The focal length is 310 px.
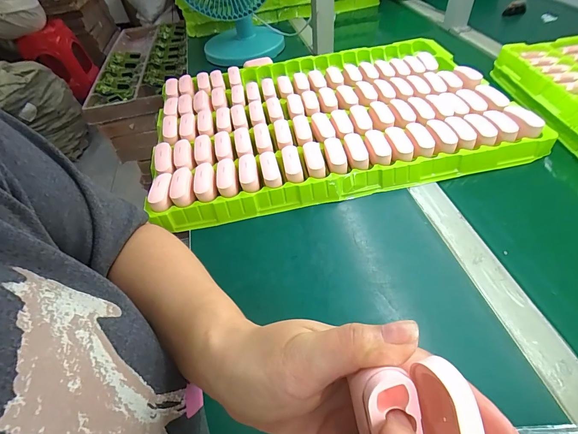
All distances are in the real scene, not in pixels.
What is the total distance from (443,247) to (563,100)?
12.36 inches

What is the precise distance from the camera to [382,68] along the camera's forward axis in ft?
1.933

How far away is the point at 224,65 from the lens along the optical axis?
72.7 cm

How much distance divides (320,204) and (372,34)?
31.84 inches

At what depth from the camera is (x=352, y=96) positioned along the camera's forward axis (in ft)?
1.773

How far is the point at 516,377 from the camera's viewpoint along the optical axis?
0.279 metres

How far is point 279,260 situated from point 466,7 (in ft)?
2.440

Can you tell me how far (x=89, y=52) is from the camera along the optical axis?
204.4cm

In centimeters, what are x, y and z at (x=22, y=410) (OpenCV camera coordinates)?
(-11.7, 8.5, 13.7)

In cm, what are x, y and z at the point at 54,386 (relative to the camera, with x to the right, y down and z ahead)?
(-11.1, 8.0, 14.8)

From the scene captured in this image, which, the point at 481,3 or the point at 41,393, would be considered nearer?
the point at 41,393

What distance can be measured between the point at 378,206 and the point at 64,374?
0.358 metres

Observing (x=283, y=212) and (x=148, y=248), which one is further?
(x=283, y=212)

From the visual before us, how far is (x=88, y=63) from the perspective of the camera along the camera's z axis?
2043mm

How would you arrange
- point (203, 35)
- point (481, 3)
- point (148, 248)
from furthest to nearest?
point (203, 35) > point (481, 3) > point (148, 248)

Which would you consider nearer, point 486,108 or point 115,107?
point 486,108

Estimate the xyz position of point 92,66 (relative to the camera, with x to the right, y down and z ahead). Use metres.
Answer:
(-1.286, -0.984, 2.057)

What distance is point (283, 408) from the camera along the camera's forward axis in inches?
5.52

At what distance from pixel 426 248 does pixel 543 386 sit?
153 millimetres

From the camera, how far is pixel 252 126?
515mm

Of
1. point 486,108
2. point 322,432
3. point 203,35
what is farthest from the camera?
point 203,35

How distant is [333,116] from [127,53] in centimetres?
96.1

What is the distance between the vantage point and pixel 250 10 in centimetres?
67.5
